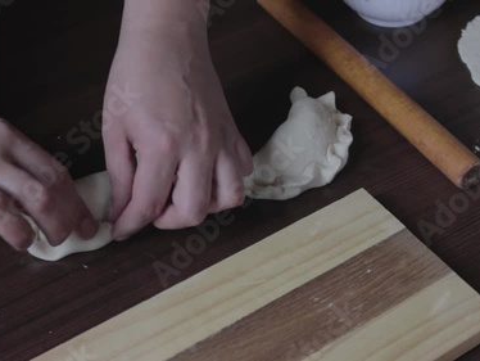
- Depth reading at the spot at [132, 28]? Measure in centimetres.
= 66.0
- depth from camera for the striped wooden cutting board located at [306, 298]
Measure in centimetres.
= 61.2
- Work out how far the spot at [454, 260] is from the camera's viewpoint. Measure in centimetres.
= 64.2
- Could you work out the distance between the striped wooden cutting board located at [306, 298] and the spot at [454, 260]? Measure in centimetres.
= 9.6
